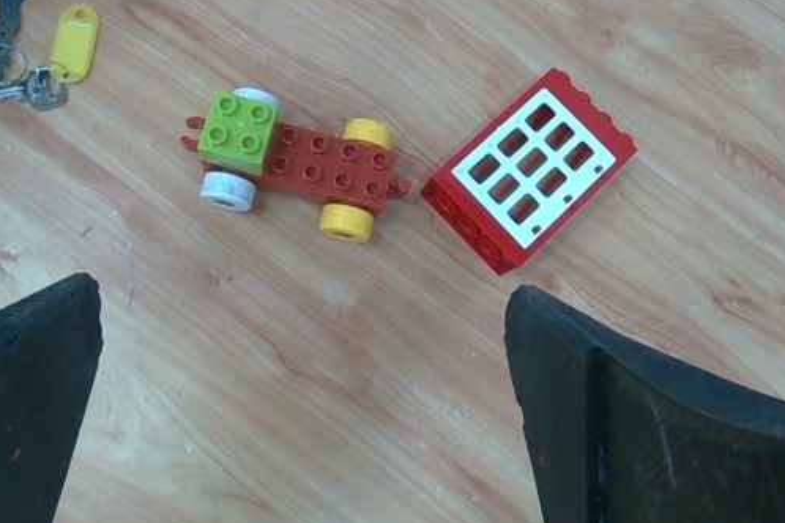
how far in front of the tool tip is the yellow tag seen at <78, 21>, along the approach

Along the gripper's pointing direction, the yellow tag seen at <78, 21> lies ahead of the fingertips by 24.5 centimetres.

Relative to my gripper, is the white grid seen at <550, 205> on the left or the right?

To reach the white grid seen at <550, 205>, the hand has to go right.

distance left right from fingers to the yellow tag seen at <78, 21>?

The arm's lateral step to align the jaws with the yellow tag seen at <78, 21> is 13.7 centimetres left.

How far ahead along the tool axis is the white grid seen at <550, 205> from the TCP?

The forward distance from the fingertips along the gripper's pointing direction to the white grid seen at <550, 205> is 14.2 centimetres.

